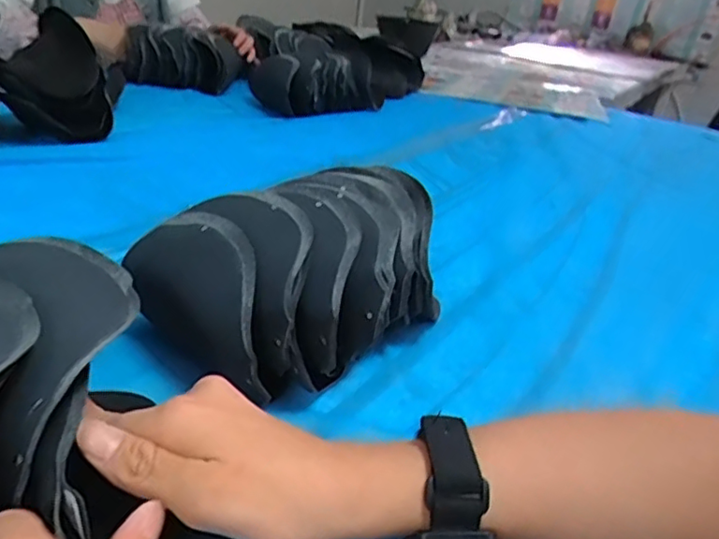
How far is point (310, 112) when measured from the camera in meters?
1.10

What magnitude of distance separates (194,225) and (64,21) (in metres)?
0.55

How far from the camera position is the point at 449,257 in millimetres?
604

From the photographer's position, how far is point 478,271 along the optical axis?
0.58 meters

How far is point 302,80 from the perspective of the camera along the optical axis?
105.6 cm

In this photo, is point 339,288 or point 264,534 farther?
point 339,288

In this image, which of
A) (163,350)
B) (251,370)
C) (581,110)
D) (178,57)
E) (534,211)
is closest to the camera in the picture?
(251,370)

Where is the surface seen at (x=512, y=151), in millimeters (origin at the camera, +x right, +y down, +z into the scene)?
(270, -209, 1060)

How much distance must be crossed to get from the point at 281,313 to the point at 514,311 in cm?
26.0

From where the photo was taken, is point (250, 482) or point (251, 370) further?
point (251, 370)

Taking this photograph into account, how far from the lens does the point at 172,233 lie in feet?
1.28

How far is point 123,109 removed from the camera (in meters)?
0.96

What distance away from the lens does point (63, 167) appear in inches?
28.19

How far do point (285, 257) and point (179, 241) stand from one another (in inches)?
3.00

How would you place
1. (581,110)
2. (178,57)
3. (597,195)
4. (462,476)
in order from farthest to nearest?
1. (581,110)
2. (178,57)
3. (597,195)
4. (462,476)

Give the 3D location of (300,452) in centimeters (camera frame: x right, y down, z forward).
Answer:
(-2.6, 8.0, 26.4)

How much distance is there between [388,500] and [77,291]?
0.570ft

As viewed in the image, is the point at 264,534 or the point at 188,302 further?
the point at 188,302

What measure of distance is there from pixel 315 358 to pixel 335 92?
2.769 ft

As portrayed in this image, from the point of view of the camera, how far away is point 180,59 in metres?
1.21

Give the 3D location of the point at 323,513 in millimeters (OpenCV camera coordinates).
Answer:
(-15, 100, 247)

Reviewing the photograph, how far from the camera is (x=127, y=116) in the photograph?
3.064 ft
